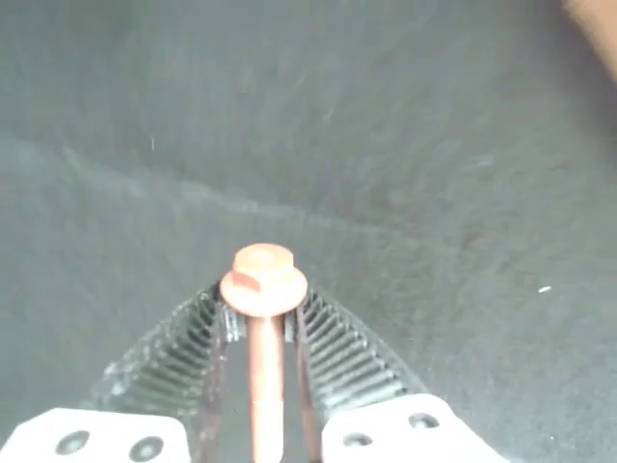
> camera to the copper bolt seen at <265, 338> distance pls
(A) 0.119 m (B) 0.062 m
(A) 0.119 m
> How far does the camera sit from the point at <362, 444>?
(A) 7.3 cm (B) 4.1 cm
(A) 7.3 cm
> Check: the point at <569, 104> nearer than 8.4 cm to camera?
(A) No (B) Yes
(A) No
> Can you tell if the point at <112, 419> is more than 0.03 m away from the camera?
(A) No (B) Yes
(B) Yes
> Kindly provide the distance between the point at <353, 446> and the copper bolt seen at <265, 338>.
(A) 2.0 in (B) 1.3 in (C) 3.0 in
(A) 2.0 in
